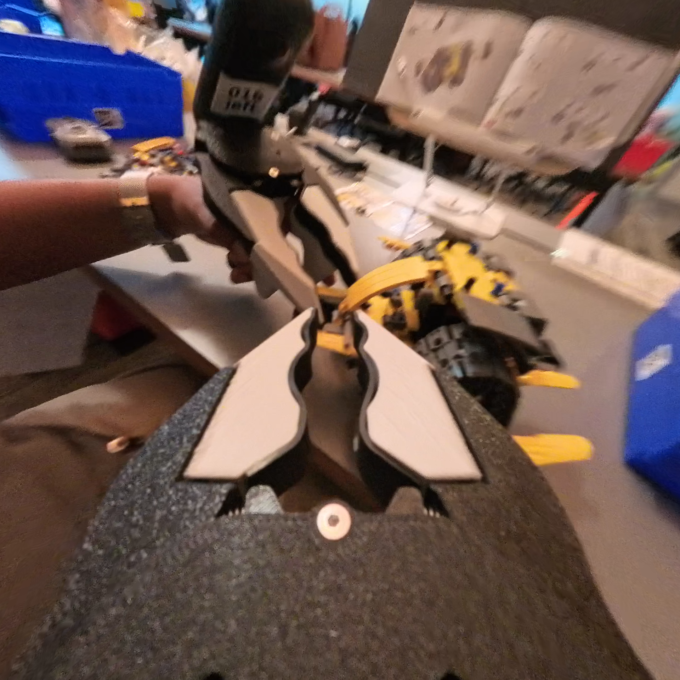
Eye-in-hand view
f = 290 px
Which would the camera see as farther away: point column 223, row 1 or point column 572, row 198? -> It would be point column 572, row 198.
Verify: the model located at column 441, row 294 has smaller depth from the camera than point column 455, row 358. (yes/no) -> no
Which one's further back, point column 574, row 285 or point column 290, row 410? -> I'd go with point column 574, row 285.
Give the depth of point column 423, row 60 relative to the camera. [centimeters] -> Point column 423, row 60 sits about 46.1 centimeters away.
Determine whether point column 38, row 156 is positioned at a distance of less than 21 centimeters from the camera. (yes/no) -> no
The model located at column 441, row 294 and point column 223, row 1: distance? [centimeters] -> It comes to 19.1 centimeters.
